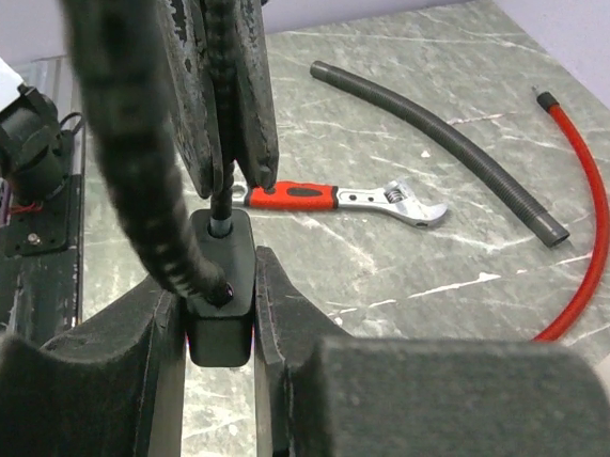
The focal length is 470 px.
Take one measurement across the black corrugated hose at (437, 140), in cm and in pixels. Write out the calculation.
True span ≈ 36.5 cm
Edges: (334, 66), (568, 236)
Apparent span = √((568 - 334)² + (236 - 66)²) = 289 px
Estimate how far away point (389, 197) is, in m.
0.537
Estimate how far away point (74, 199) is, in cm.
57.3
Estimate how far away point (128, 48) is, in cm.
4.0
